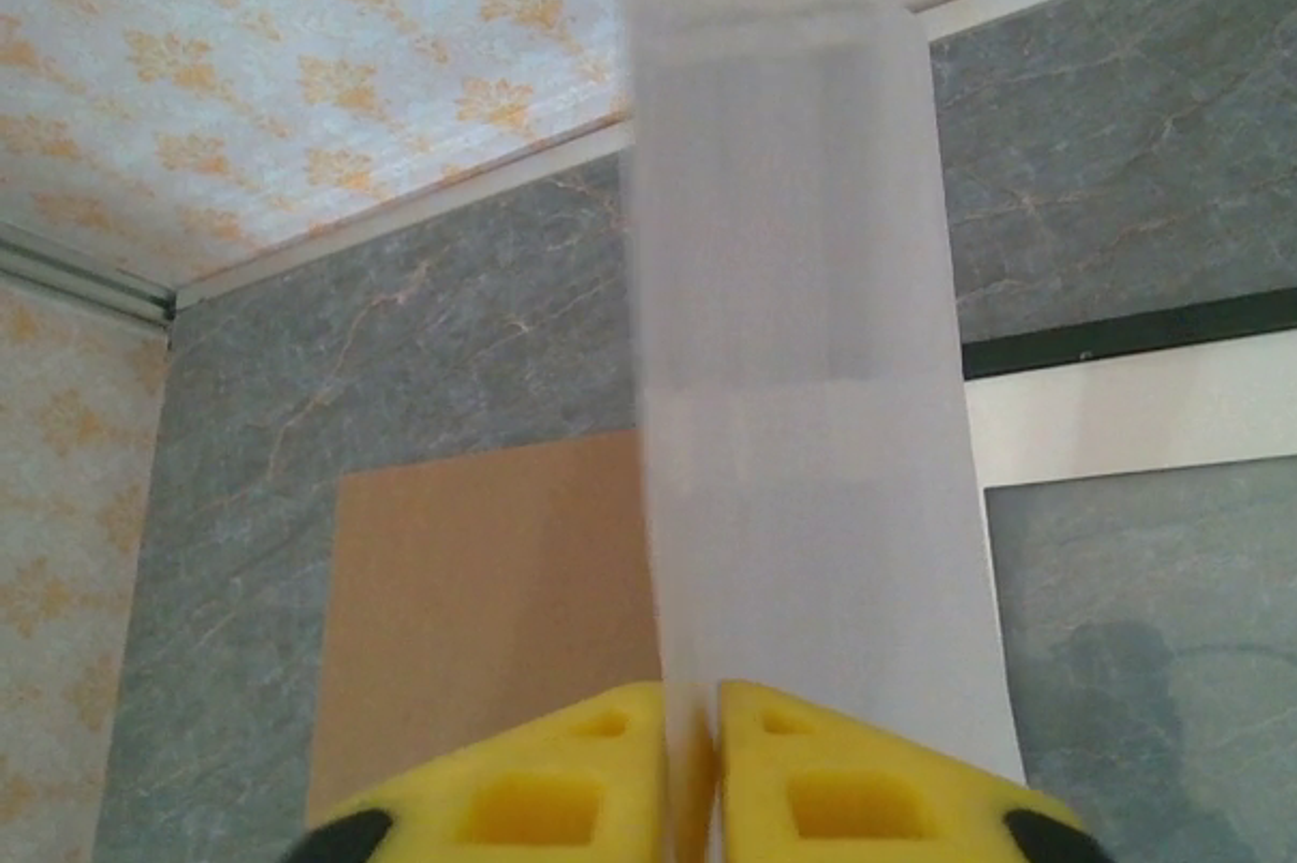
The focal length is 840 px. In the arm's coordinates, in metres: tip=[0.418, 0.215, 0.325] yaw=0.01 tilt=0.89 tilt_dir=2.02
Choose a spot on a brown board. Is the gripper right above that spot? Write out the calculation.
Brown board: pixel (488, 595)
Where the gripper would land: (1041, 693)
Gap right in the picture ≈ -0.293 m
Gap up in the picture ≈ 0.054 m
Picture right, in the arm's axes = (cos(yaw), sin(yaw)) = (cos(0.01), sin(0.01)) = (1.000, 0.010)
Picture up, in the arm's axes = (-sin(yaw), cos(yaw)) = (-0.010, 1.000)
Move = gap right × picture right + gap up × picture up = -0.293 × (1.000, 0.010) + 0.054 × (-0.010, 1.000) = (-0.294, 0.051) m
Goal = tip + move = (0.418, 0.215) + (-0.294, 0.051) = (0.124, 0.266) m
Distance to move = √((-0.294)² + 0.051²) = 0.298 m
Lined up (within 0.02 m)? 0.298 ≥ 0.02, so no
